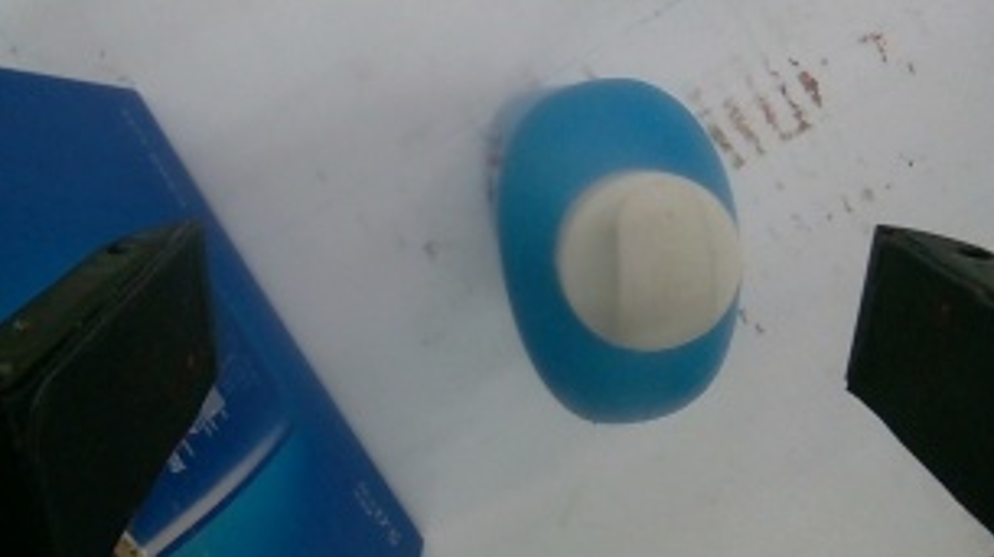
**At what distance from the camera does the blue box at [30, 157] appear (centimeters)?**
That's 20.8 centimeters.

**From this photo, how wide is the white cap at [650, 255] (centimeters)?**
3.2 centimeters wide.

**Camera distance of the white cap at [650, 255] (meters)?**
Its depth is about 0.118 meters.

